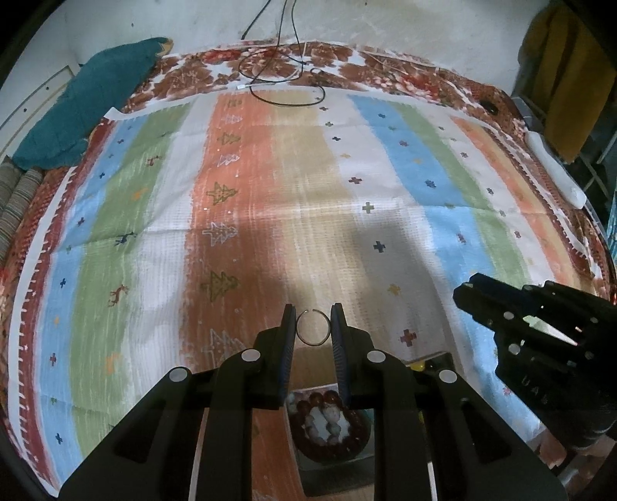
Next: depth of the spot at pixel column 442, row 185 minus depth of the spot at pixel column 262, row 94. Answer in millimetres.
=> Depth difference is -90 mm.
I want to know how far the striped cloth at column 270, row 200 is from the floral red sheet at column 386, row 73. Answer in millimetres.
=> About 688 mm apart.
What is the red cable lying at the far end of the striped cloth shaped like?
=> The cable is black, not red, and it lies in loose loops.
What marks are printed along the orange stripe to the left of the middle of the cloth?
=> It has a row of tree-shaped outlines, some white and some dark.
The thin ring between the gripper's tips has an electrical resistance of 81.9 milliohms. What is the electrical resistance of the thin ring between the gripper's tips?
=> 81.9 milliohms
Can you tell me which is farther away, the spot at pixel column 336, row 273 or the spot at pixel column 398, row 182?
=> It's the spot at pixel column 398, row 182.
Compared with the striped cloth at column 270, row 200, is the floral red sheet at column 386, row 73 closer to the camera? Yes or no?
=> no
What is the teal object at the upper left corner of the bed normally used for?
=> Resting your head on
